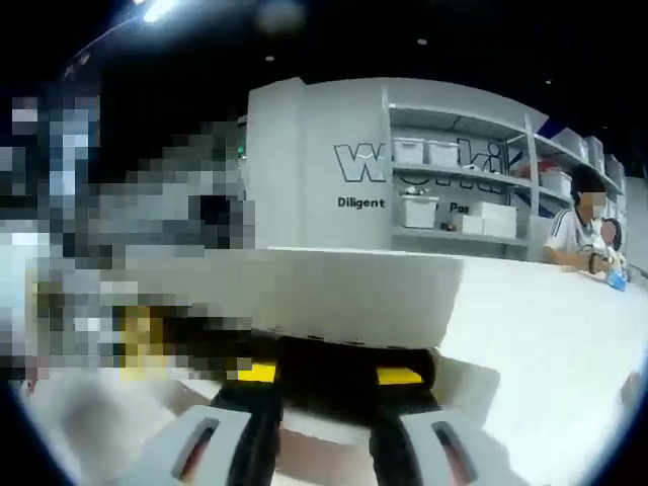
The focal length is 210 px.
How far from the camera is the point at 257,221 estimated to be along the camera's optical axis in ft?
8.153

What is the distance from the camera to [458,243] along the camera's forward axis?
2.090m

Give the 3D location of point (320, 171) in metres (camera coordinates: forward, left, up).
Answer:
(2.382, 0.054, 1.072)

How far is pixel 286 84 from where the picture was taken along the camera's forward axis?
6.394 ft

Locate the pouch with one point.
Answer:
(334, 290)

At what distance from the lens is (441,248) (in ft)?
7.095

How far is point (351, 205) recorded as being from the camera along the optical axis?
240.5 centimetres

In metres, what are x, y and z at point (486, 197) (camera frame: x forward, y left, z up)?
(1.904, -1.887, 0.753)

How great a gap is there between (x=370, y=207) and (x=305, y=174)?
86.7 cm

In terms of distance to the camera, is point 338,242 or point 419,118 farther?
point 338,242

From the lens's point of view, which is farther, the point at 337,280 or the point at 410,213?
the point at 410,213

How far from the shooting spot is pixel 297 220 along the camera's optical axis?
2.402 metres

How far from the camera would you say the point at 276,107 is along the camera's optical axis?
2.062 metres

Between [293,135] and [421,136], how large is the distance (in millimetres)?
1459

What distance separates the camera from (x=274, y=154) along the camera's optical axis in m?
2.226

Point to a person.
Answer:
(577,234)

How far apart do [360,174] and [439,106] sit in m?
1.372

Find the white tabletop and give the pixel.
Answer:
(547, 324)

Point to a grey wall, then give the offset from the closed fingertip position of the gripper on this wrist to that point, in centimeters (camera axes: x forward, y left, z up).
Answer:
(308, 161), offset (224.6, 21.2, 126.6)

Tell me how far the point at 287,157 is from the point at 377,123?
1126mm

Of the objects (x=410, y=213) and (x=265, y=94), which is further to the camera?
(x=265, y=94)
